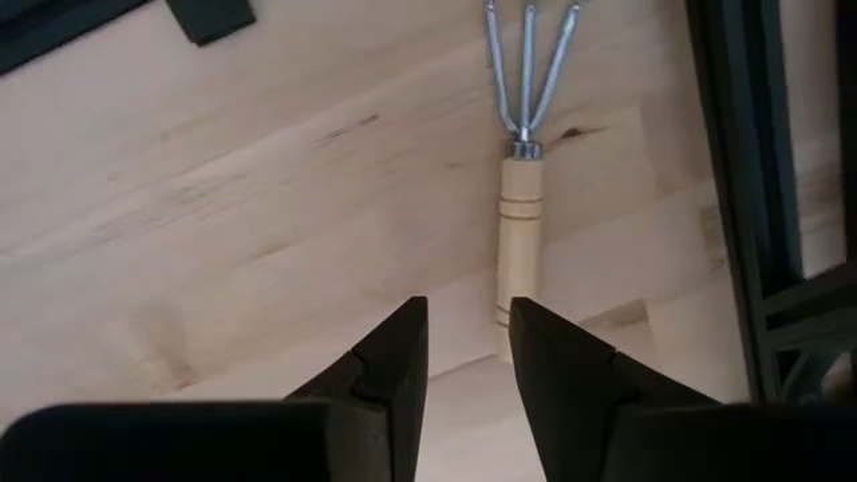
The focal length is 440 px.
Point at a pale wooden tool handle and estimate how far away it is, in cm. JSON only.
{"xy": [522, 172], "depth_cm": 17.4}
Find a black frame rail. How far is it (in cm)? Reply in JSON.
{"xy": [796, 309], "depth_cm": 17.6}
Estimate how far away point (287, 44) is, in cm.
16.9
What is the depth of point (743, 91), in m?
0.168
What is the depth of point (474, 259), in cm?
20.4
